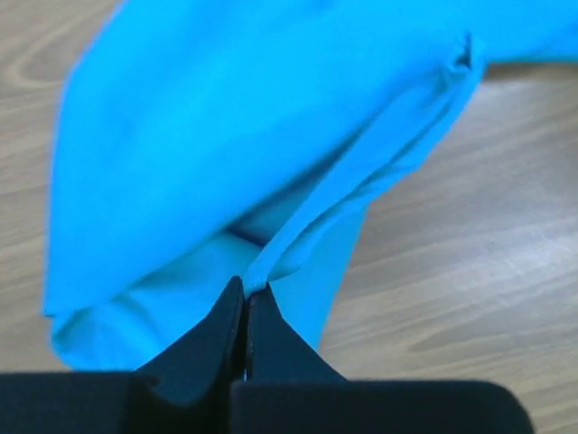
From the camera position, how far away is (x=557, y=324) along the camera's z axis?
0.270 meters

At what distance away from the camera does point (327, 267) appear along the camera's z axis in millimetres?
261

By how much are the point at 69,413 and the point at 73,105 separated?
255mm

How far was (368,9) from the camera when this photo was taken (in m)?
0.242

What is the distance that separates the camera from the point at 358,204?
0.250 meters

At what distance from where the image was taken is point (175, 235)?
0.247 m

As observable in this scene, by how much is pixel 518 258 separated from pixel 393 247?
0.219 feet

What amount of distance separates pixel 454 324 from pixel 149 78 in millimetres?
211

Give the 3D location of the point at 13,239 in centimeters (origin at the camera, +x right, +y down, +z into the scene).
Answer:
(-16.3, 1.3, 28.1)

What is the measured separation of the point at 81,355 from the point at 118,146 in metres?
0.123

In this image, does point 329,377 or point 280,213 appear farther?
point 280,213

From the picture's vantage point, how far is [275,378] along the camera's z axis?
0.073 metres

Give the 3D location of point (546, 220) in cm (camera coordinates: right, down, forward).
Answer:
(13.6, 0.2, 26.4)

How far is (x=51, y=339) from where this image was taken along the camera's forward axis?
27.7 cm

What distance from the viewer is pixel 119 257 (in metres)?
0.253

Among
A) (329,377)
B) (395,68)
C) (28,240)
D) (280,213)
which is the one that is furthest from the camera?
(28,240)

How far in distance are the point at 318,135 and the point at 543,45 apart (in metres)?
0.116

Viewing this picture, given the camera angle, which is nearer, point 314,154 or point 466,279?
point 314,154

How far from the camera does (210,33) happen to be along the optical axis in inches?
9.86

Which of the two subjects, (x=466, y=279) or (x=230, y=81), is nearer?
(x=230, y=81)

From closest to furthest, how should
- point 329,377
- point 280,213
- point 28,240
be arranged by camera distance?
point 329,377
point 280,213
point 28,240

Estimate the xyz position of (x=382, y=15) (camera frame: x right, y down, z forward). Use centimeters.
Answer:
(4.5, -9.8, 24.0)

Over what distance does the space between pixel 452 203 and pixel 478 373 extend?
97 mm
